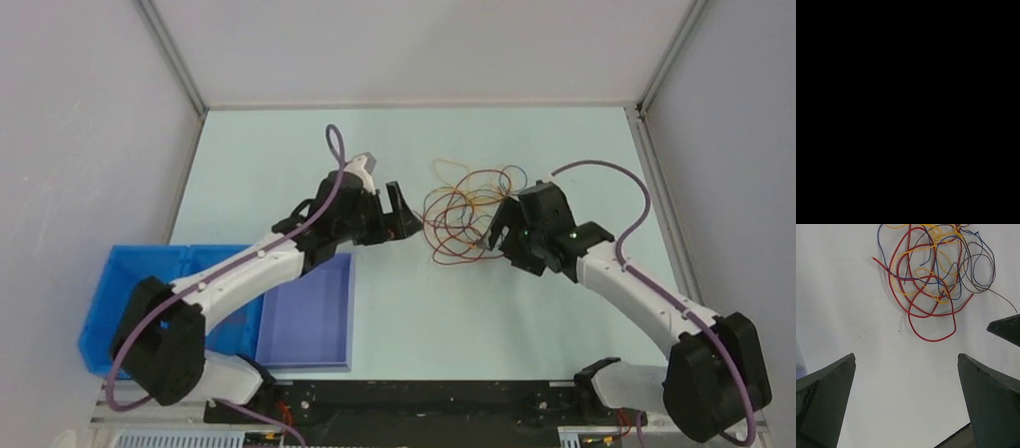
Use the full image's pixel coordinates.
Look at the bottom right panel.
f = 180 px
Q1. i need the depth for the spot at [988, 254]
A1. 440mm

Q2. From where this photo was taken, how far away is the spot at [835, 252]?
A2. 262mm

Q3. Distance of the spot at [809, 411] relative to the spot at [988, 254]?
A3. 489mm

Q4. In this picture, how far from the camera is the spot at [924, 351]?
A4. 346mm

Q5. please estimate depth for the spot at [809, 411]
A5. 81mm

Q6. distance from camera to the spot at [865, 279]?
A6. 286mm

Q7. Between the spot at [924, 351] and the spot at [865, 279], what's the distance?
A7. 164mm

